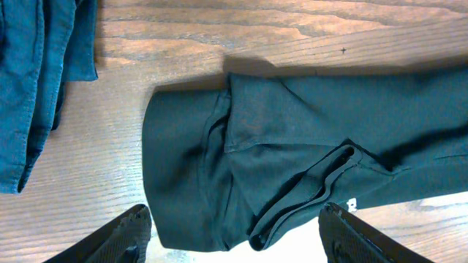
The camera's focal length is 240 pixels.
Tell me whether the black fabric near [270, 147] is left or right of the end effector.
Right.
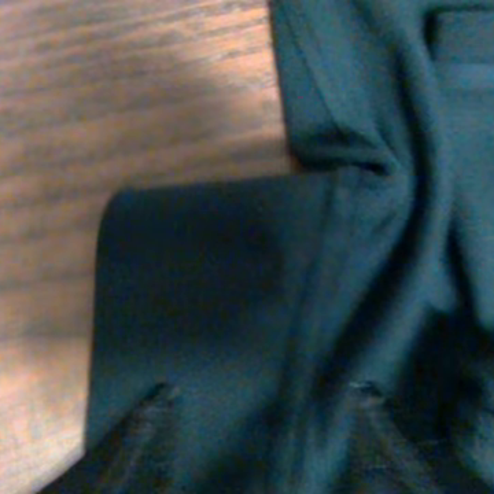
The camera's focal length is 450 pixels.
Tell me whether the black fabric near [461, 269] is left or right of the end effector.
Right.
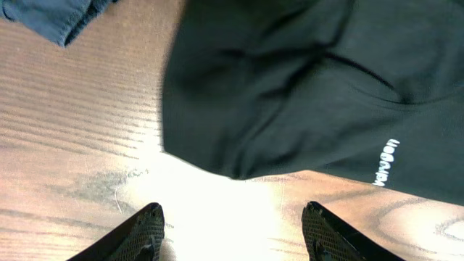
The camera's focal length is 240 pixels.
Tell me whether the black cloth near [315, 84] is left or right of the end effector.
Right.
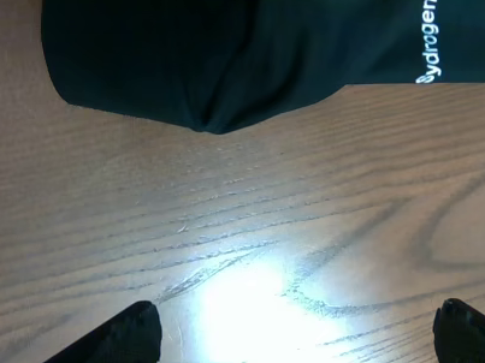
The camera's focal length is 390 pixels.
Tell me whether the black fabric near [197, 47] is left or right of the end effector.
Left.
